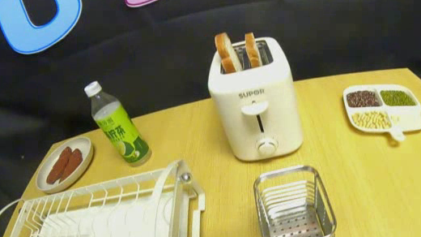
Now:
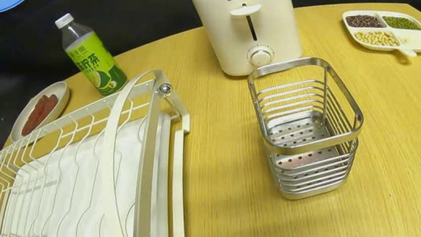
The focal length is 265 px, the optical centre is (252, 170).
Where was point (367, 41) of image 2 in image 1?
[362, 124]
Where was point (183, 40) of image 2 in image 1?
[198, 113]
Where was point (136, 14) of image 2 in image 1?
[156, 78]
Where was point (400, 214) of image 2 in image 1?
out of view
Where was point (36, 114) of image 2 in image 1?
[60, 164]
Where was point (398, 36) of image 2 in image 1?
[391, 116]
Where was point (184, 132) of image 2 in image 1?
[200, 211]
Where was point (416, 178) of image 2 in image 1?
out of view
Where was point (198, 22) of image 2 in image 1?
[213, 90]
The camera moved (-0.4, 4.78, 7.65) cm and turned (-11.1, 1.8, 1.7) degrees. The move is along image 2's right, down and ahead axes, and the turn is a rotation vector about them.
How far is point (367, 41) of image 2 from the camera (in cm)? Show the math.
Same point in image 1: (362, 124)
Lens distortion: too large to triangulate
Depth ≈ 34.6 cm
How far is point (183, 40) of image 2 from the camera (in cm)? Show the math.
Same point in image 1: (198, 113)
Lens distortion: too large to triangulate
Depth ≈ 51.7 cm
